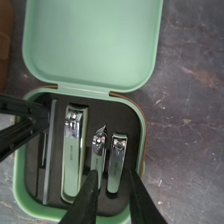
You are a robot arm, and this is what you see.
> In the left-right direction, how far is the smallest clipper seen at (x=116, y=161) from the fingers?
0.2 cm right
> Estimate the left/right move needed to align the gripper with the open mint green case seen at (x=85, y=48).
2.7 cm left
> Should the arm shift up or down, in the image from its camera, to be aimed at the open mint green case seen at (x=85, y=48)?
Up
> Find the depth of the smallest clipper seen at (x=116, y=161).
11.8 cm
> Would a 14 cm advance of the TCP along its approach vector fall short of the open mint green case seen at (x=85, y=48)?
No
